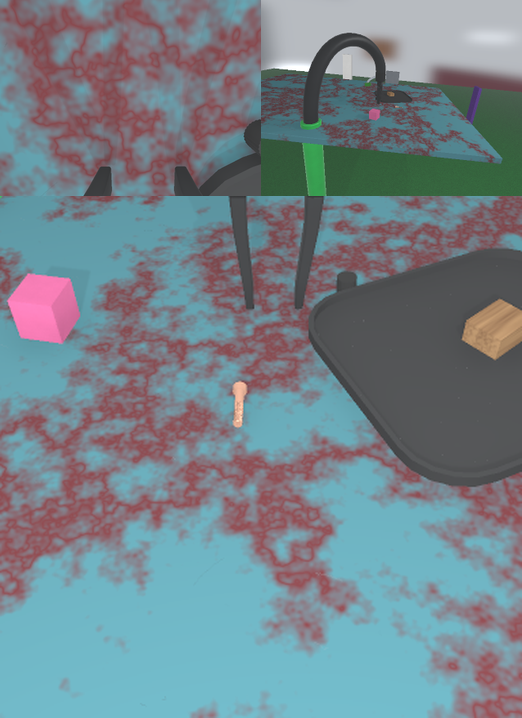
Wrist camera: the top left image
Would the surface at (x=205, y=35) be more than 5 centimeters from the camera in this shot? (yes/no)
Yes
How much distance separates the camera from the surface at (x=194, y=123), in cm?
Estimated at 11.9 centimeters.
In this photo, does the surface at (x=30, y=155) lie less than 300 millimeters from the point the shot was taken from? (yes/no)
Yes
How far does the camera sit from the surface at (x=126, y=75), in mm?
That's 116 millimeters.
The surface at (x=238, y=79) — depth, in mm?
Its depth is about 110 millimeters.
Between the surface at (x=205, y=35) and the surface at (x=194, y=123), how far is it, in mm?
~55 millimeters
